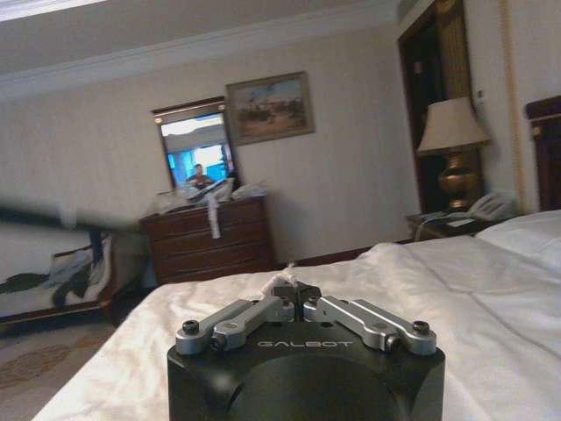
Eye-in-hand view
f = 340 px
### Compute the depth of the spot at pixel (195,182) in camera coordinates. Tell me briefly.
About 11.6 feet.

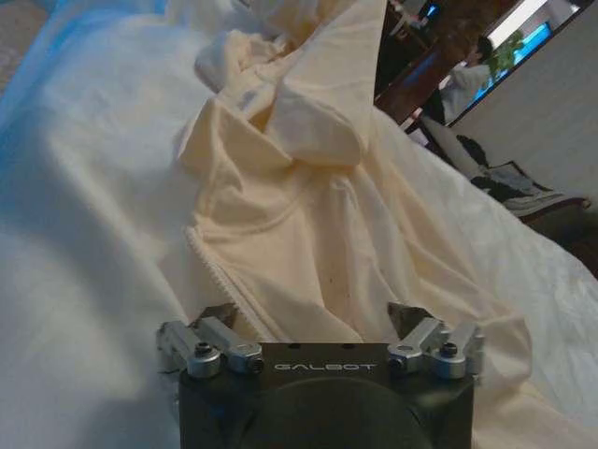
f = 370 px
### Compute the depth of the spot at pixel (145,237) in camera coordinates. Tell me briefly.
About 0.7 feet.

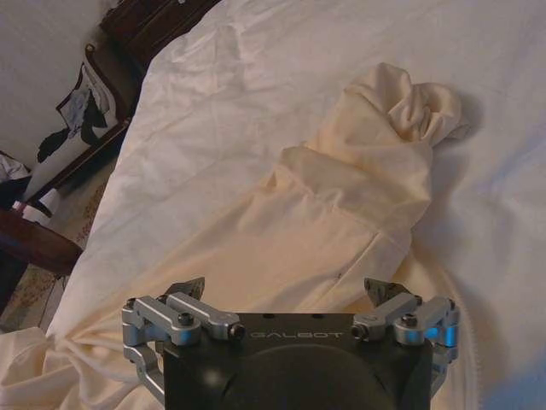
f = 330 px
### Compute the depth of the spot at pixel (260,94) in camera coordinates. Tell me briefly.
About 2.3 feet.

